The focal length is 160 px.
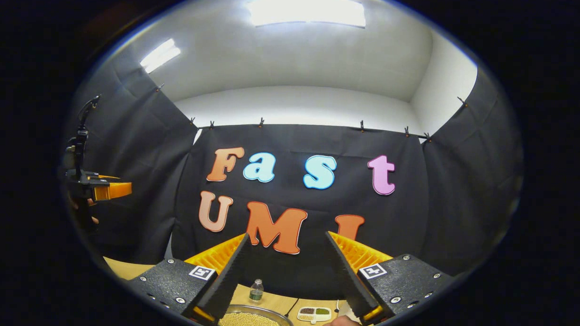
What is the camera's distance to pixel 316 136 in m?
1.110

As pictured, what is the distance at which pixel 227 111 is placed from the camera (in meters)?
2.287

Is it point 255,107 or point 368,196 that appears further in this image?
point 255,107

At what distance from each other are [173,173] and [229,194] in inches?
23.97

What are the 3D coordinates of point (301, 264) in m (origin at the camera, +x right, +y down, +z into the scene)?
(0.067, 0.643, 0.674)

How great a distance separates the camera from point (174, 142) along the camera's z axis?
110.1 centimetres

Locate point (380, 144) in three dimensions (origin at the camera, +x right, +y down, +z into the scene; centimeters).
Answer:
(66.6, -16.2, 96.6)

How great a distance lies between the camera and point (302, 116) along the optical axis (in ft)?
6.674

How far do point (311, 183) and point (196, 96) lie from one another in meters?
3.489

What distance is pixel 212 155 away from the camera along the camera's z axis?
46.83 inches

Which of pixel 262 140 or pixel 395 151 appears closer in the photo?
pixel 395 151

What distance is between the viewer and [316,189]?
88.0 cm

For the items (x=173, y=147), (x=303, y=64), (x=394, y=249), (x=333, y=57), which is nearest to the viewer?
(x=394, y=249)

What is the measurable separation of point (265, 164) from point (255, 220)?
0.429 metres

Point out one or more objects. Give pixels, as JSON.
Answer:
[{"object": "small bottle", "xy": [255, 291]}, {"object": "divided dish", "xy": [314, 314]}, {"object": "pot", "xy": [250, 324]}, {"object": "wooden table", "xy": [125, 269]}]

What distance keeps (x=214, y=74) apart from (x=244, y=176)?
254.1cm

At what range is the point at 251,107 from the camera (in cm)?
225.0

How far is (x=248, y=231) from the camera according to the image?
0.815 metres
